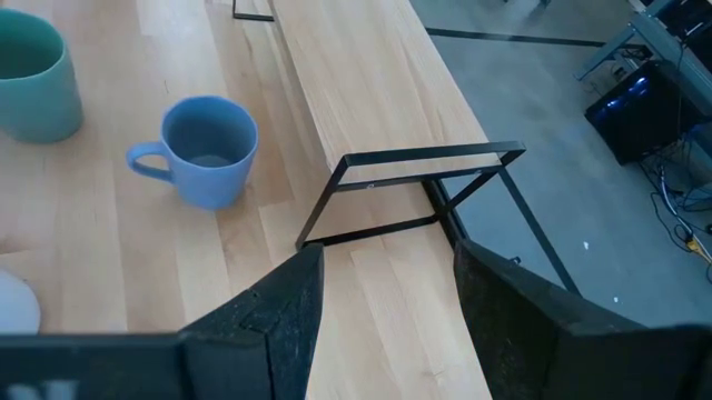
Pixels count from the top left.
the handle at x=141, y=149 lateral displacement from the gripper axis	left: 7.9 inches
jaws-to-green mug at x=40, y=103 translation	left: 11.8 inches, up: 0.9 inches, forward: 9.6 inches
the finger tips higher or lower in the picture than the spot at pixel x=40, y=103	lower
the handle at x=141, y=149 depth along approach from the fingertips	8.7 inches
